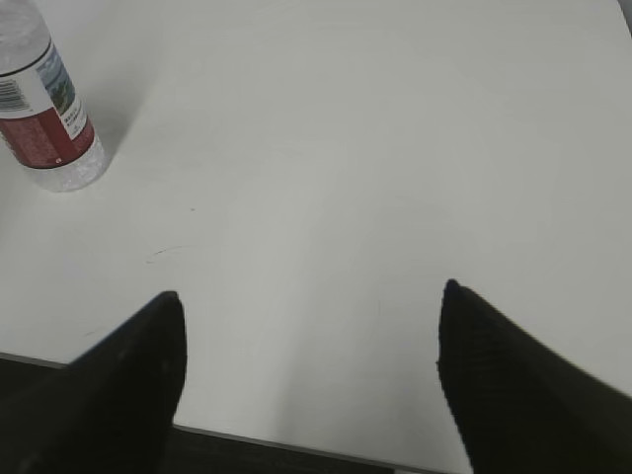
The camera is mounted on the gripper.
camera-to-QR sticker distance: No QR sticker in view.
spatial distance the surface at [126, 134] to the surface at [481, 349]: 42.8 cm.
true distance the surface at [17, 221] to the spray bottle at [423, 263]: Not visible.
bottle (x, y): [44, 104]
